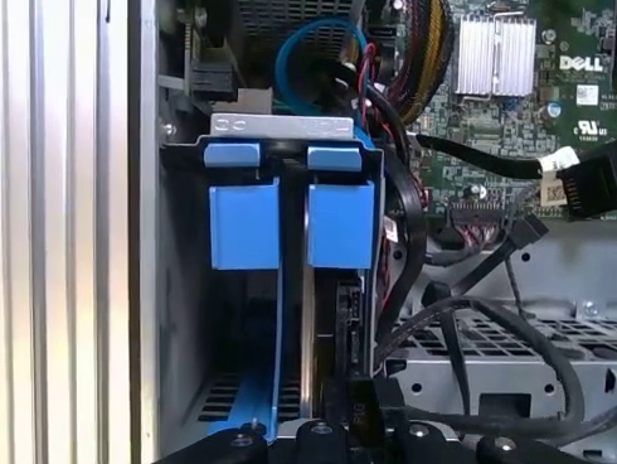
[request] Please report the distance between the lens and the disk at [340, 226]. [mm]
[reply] 156 mm
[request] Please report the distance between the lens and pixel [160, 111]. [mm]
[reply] 150 mm
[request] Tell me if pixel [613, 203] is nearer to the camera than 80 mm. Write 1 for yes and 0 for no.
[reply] 0
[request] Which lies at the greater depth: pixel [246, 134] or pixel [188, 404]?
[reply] Pixel [188, 404]
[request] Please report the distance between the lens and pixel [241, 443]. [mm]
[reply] 111 mm
